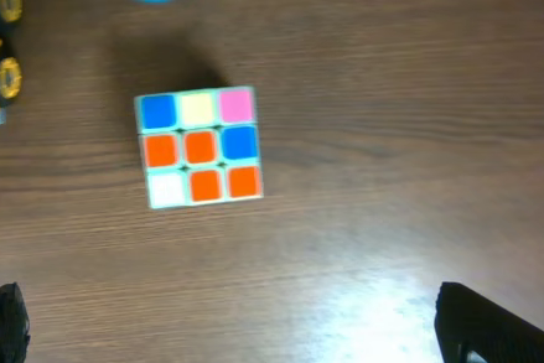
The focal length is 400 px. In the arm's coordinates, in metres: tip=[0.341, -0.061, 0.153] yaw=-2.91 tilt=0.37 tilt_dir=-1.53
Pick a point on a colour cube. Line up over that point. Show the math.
Colour cube: at (197, 123)
Where the gripper would land: (203, 197)
Gap right in the picture: about -0.004 m
Gap up in the picture: about 0.046 m
Picture right, in the arm's axes = (cos(yaw), sin(yaw)) = (cos(-2.91), sin(-2.91)) = (-0.973, -0.230)
Picture up, in the arm's axes = (-sin(yaw), cos(yaw)) = (0.230, -0.973)
Move = gap right * picture right + gap up * picture up = -0.004 * (-0.973, -0.230) + 0.046 * (0.230, -0.973) = (0.014, -0.044) m
Goal = tip + move = (0.341, -0.061) + (0.014, -0.044) = (0.355, -0.105) m
Distance to move = sqrt(0.014^2 + (-0.044)^2) = 0.046 m
Lined up before moving (within 0.02 m)? 0.046 >= 0.02, so no
